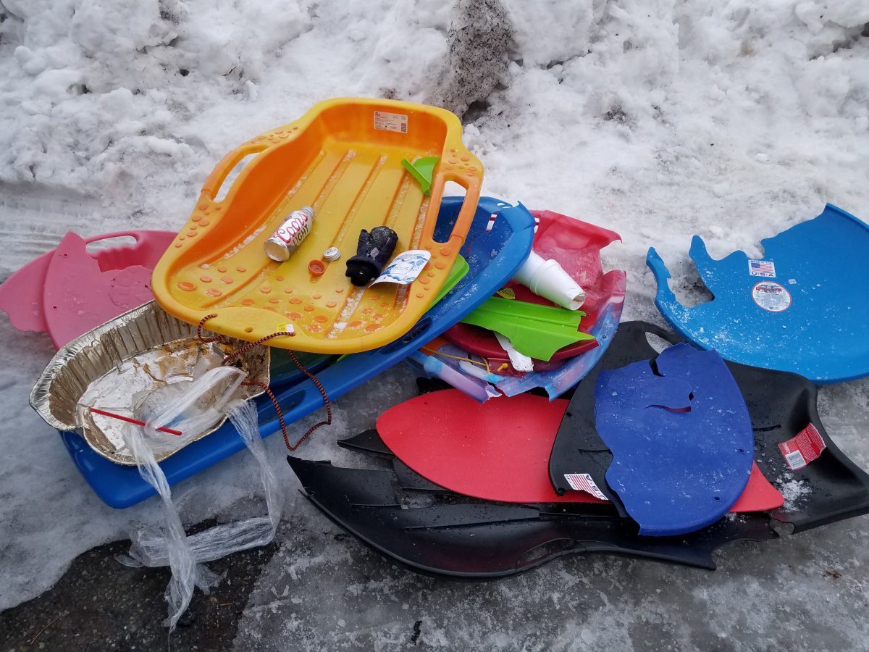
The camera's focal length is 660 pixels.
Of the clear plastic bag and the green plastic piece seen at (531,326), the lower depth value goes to the clear plastic bag.
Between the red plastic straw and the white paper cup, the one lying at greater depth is the white paper cup.
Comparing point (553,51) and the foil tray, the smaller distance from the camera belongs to the foil tray.
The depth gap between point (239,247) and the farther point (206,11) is 1.9 feet.
